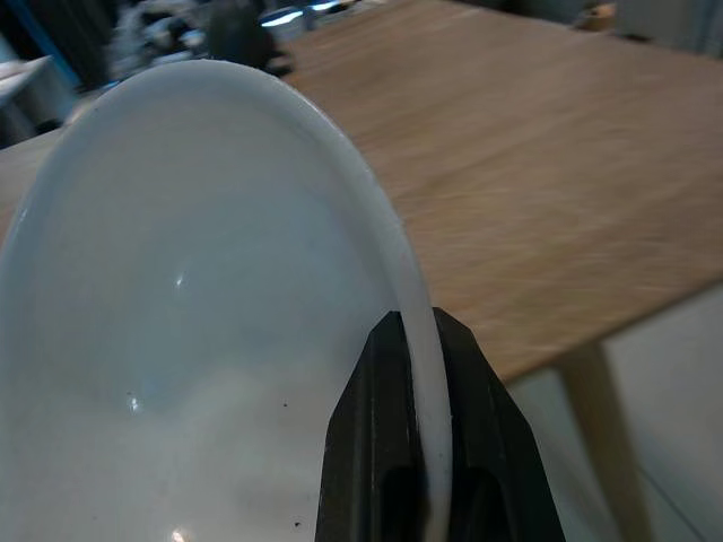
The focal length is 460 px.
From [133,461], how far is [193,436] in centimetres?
1.9

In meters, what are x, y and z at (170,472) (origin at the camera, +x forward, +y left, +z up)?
(0.130, 0.055, -0.059)

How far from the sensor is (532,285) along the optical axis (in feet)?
0.654

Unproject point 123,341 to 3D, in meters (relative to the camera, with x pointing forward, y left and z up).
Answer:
(0.137, 0.072, -0.023)

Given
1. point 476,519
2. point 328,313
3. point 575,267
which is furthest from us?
point 575,267

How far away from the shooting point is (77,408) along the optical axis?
13.4 centimetres

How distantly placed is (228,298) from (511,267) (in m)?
0.134

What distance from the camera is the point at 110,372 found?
13.7 centimetres

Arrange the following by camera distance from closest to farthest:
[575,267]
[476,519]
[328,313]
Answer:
1. [476,519]
2. [328,313]
3. [575,267]

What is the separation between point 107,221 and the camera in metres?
0.128

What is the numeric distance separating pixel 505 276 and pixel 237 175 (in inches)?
5.35

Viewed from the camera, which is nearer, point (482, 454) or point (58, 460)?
point (482, 454)

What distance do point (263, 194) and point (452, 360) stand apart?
0.215 feet

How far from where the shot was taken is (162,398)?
0.136m

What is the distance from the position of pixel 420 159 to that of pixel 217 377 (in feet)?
0.742

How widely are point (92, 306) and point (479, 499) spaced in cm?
12.1

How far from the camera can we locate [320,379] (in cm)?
11.8

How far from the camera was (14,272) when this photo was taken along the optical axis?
127 mm

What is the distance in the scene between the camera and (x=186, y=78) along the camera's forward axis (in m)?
0.098

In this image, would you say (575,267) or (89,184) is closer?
(89,184)

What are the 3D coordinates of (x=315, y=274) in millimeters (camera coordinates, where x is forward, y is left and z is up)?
(114, 11, -2)

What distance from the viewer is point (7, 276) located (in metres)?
0.126

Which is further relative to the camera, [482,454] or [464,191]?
[464,191]
